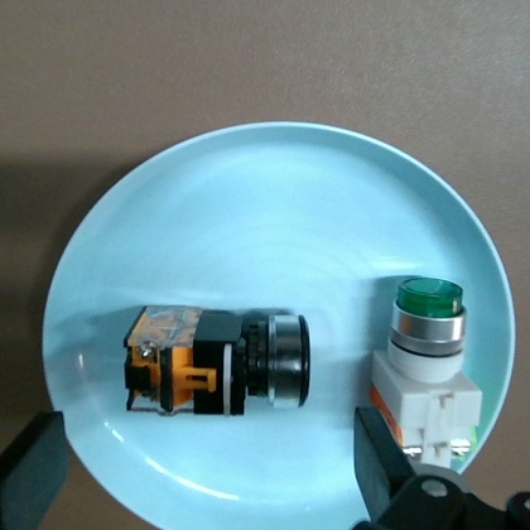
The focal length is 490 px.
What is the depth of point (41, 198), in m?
0.194
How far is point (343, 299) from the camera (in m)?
0.202
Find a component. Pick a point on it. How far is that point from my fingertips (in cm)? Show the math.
Where the fingertips would meet: pixel (213, 419), depth ≈ 16.4 cm
Component: pixel (196, 359), depth ≈ 17.3 cm
Ahead = object depth - fingertip depth = 17.3 - 16.4 = 0.9 cm
Right of the fingertips ≈ -0.7 cm
Down from the fingertips ≈ -1.8 cm
Total distance = sqrt(ahead^2 + right^2 + down^2) = sqrt(0.9^2 + (-0.7)^2 + (-1.8)^2) = 2.1 cm
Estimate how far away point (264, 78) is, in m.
0.185
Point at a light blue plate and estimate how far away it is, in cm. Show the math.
Position in the image: (308, 220)
Opposite edges: (44, 327), (514, 327)
Apparent span = 514 - 44 = 470 px
Physical span ≈ 18.3 cm
Distance from the camera = focal length * physical span / apparent span = 490 * 18.3 / 470 = 19.1 cm
